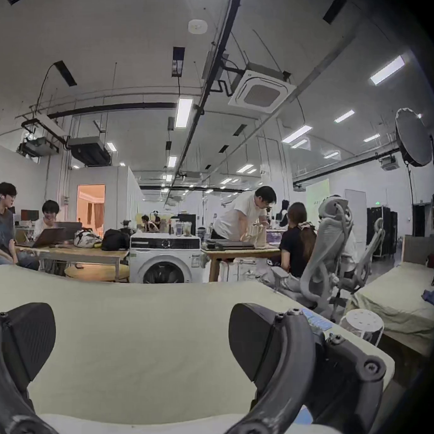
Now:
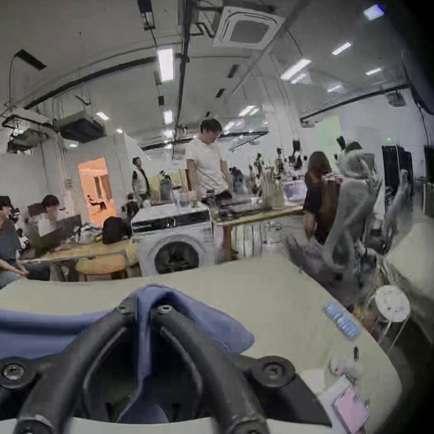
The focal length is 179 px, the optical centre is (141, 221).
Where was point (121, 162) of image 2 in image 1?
[119, 194]
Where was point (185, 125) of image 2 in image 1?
[186, 172]
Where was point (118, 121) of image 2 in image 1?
[124, 155]
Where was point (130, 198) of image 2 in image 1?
[125, 225]
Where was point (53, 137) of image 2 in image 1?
[62, 153]
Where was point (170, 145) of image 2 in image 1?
[166, 189]
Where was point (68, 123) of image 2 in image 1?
[81, 144]
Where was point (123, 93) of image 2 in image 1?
[136, 130]
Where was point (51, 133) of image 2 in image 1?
[62, 148]
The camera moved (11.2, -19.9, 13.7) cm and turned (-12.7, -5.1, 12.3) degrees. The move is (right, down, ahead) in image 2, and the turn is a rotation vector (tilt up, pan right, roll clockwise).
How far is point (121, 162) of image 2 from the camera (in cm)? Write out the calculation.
In image 1: (119, 194)
Lens distortion: small
With the camera's turn undone = (119, 194) rotated by (12.7, 5.1, -12.3) degrees = (124, 156)
Parallax in y = 156 - 162 = -6 px, too small to triangulate
Depth by eye ≈ 598.2 cm
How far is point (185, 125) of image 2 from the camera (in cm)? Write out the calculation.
In image 1: (186, 172)
Lens distortion: too large to triangulate
Depth by eye ≈ 744.1 cm
